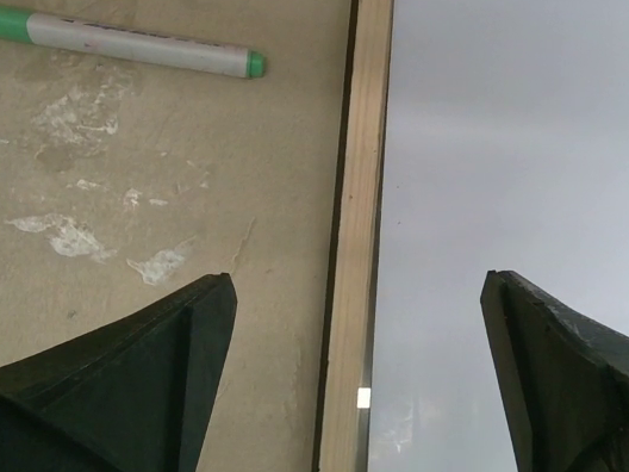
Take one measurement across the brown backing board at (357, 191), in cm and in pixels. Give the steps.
Actual size ≈ 1.8 cm
Edges: (338, 190), (378, 193)
Size in pixels = √((378 - 338)² + (193 - 190)²) = 40 px
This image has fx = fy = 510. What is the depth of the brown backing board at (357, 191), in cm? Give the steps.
Distance from the camera = focal length · actual size / size in pixels = 510 · 1.8 / 40 = 22.9 cm
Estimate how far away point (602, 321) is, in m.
0.283
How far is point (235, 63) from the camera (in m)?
0.224
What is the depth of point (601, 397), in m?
0.077
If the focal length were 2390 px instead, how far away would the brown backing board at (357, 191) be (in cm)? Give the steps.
Distance from the camera = focal length · actual size / size in pixels = 2390 · 1.8 / 40 = 107.5 cm
